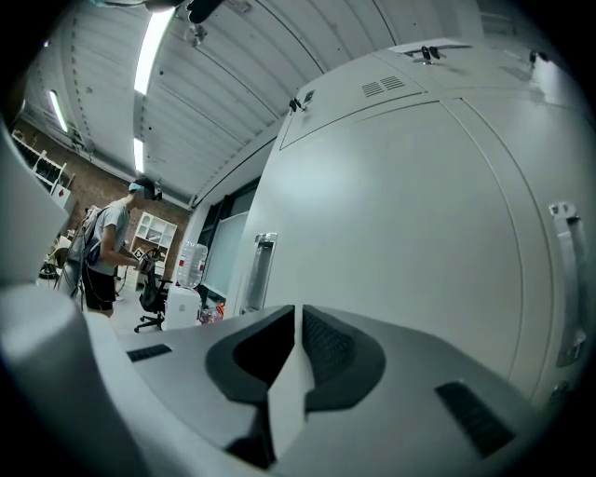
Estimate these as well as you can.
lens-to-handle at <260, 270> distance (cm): 15
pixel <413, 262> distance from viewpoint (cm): 7
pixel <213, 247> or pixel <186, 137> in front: pixel <186, 137>
